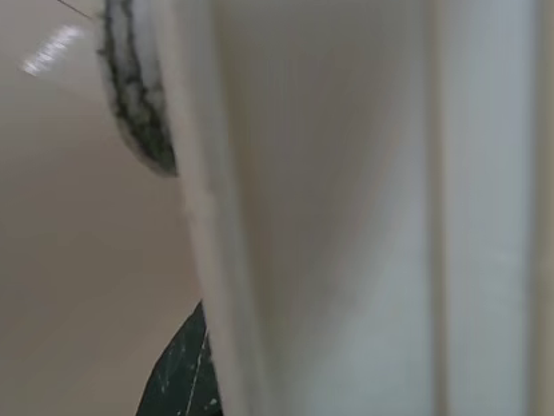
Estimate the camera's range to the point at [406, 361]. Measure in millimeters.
~56 millimeters

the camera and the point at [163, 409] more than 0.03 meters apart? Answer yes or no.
yes

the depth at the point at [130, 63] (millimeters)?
~65 millimeters

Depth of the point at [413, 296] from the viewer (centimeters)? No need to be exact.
~6 centimeters

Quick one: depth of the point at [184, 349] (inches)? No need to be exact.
~3 inches

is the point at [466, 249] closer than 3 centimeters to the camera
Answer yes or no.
no

